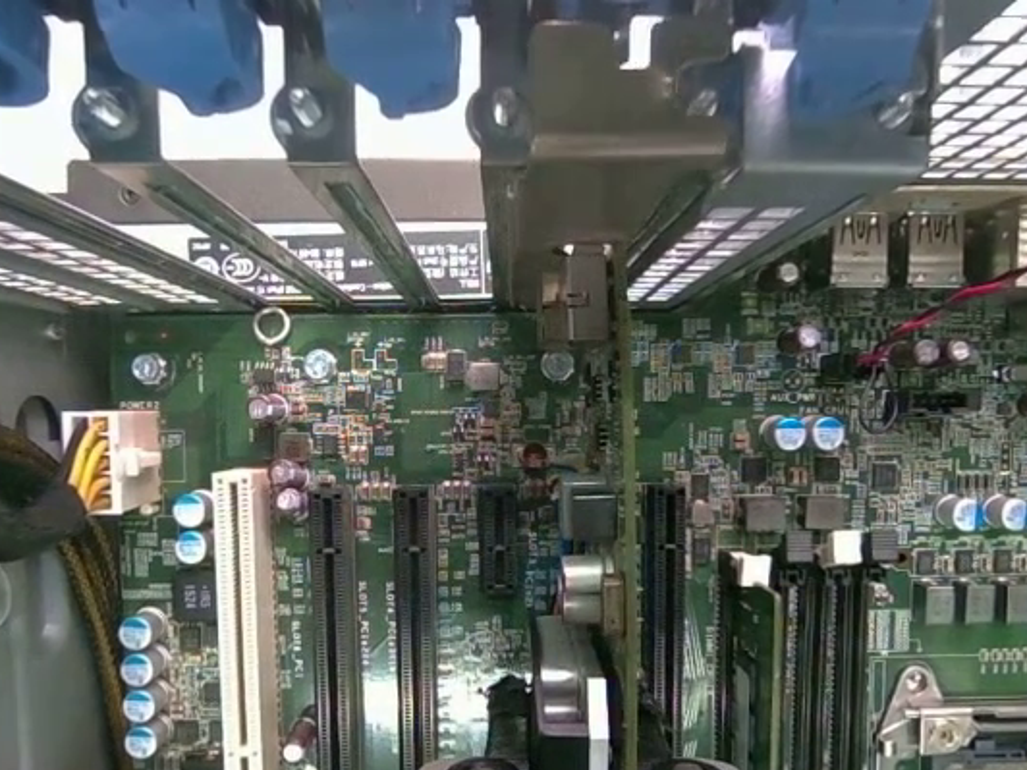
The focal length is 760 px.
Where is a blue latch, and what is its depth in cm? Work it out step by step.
Position in the image: (199, 49)
Edges: (114, 57), (261, 57)
Apparent size = 261 - 114 = 147 px
True size ≈ 1.3 cm
Depth = focal length × true size / apparent size = 760 × 1.3 / 147 = 6.7 cm
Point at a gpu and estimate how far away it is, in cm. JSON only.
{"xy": [576, 666], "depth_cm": 12.5}
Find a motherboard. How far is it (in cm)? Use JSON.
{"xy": [431, 396], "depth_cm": 18.8}
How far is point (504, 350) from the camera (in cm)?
18.8
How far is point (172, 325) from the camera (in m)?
0.185
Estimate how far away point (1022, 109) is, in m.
0.115
